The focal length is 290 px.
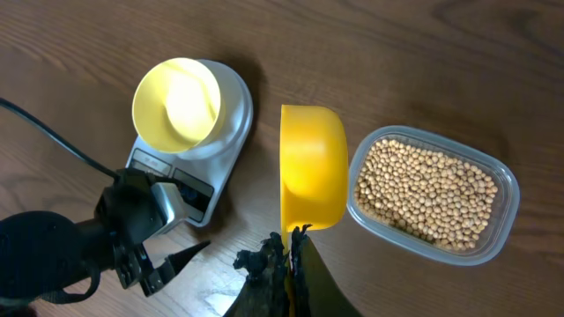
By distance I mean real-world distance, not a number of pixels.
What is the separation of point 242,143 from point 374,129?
17.9cm

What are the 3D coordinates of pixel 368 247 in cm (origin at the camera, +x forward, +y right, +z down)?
(36.4, 11.4, 11.6)

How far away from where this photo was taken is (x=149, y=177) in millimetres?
282

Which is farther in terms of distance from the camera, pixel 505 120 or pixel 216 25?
pixel 216 25

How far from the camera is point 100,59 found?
1.570ft

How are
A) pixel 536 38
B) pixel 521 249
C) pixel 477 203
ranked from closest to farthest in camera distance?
pixel 477 203, pixel 521 249, pixel 536 38

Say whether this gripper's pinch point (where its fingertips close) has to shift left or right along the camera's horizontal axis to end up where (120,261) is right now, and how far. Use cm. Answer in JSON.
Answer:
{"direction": "left", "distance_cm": 16.2}

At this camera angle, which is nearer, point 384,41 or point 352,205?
point 352,205

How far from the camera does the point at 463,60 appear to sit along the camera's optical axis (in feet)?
1.21

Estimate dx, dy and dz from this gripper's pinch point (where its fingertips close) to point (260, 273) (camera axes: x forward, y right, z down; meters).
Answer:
(-0.022, -0.005, -0.005)

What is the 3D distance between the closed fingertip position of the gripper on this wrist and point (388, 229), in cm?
23.9

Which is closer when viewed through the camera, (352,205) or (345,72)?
(352,205)

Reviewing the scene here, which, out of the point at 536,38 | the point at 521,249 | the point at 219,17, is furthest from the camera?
the point at 219,17

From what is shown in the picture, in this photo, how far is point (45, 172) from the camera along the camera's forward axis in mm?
474

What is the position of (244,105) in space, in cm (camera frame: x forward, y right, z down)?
(38.5, -4.7, -6.9)

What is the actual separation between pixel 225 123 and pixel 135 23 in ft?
0.89

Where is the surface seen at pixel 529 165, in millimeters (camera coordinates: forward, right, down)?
(339, 299, 11)

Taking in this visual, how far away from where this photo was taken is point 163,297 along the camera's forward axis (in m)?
0.41

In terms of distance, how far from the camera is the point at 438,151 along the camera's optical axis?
1.011 feet

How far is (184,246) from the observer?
0.41m

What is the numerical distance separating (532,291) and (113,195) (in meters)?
0.47

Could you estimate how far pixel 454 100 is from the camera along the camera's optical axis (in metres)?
0.36

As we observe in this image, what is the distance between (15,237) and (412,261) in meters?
0.39

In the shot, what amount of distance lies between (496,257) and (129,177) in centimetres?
42.0

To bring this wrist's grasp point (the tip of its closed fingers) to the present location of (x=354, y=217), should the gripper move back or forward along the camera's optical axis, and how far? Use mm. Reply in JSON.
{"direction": "forward", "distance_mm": 209}

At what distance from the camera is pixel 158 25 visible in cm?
46.5

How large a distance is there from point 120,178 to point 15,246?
4.25 inches
